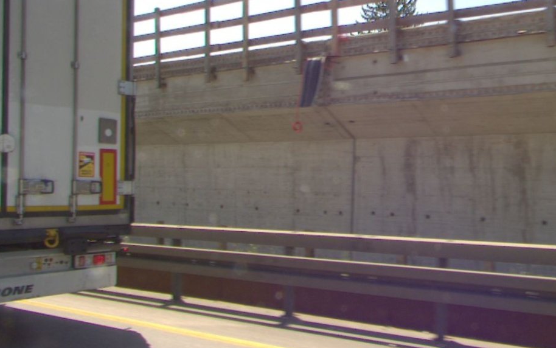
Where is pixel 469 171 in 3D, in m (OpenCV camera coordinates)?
(3.42, -0.06, 10.30)

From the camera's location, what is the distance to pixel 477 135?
33.4 ft

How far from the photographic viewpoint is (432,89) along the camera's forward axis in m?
9.63

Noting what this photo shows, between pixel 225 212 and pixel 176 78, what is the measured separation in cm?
311

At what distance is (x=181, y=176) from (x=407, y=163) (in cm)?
648

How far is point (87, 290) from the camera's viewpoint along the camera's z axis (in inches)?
248

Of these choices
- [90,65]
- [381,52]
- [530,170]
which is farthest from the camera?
[381,52]

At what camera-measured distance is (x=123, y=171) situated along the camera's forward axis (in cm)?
648

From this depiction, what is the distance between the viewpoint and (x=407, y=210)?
440 inches

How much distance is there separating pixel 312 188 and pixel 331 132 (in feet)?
4.35

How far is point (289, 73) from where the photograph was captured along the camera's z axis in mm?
11729

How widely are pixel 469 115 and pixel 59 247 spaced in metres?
6.44

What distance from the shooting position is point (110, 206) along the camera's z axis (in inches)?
250

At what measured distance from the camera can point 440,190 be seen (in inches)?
421

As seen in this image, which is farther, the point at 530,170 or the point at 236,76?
the point at 236,76

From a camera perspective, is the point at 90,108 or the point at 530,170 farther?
the point at 530,170

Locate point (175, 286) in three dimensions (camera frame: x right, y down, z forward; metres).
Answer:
(-1.32, 1.44, 8.38)

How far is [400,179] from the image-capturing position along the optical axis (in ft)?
37.0

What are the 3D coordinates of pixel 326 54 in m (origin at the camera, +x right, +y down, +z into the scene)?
(0.91, -2.12, 11.07)

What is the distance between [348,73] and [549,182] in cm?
400

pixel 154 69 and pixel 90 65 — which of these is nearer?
pixel 90 65

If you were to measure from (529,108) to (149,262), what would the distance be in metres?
5.98

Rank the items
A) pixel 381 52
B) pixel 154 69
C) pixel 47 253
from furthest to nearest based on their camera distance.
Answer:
pixel 381 52
pixel 47 253
pixel 154 69
